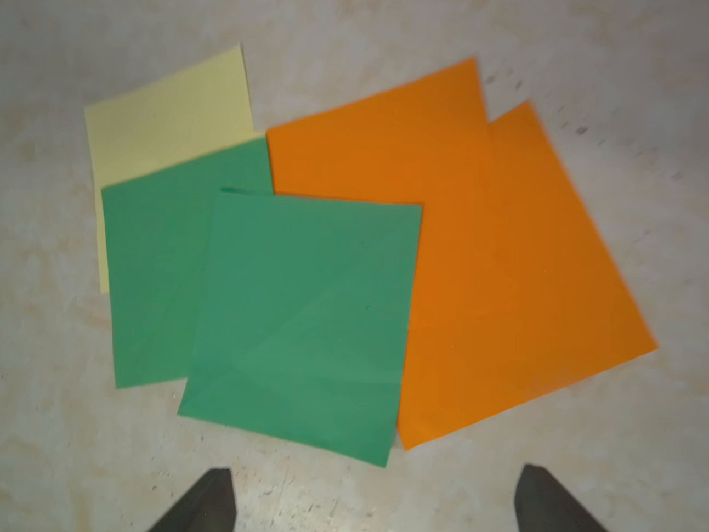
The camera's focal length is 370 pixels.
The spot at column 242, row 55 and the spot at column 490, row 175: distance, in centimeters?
Roughly 26.8cm in a straight line.
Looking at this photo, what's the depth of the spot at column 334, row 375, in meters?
It's roughly 0.310m from the lens.
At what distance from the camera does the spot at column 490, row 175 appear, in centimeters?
The spot at column 490, row 175 sits about 28.6cm away.
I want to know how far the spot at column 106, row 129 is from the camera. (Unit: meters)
Approximately 0.418m.
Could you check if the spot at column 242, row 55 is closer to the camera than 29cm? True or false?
False.
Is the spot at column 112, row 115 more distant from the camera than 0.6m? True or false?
False.
